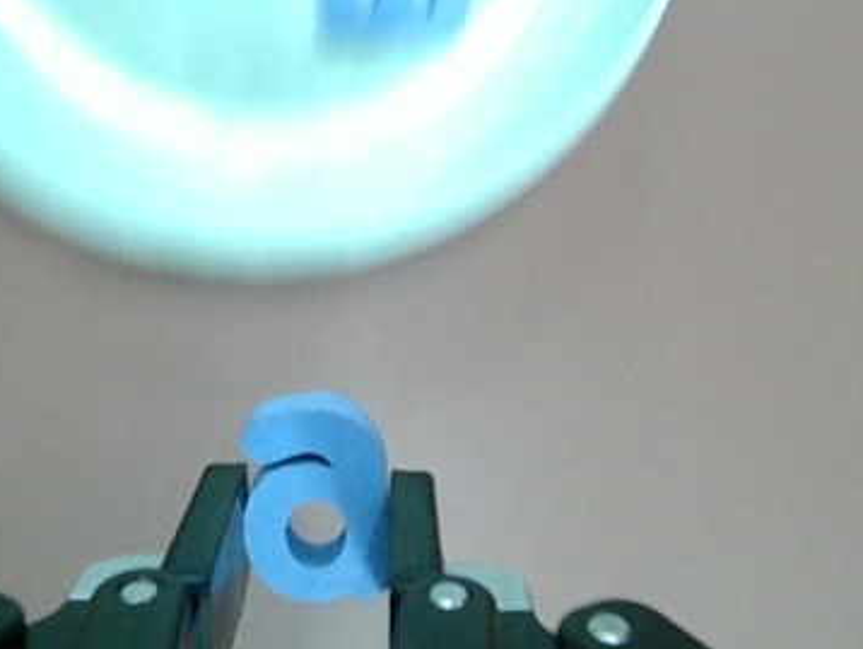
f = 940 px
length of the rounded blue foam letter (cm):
3.2
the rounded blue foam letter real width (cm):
2.1
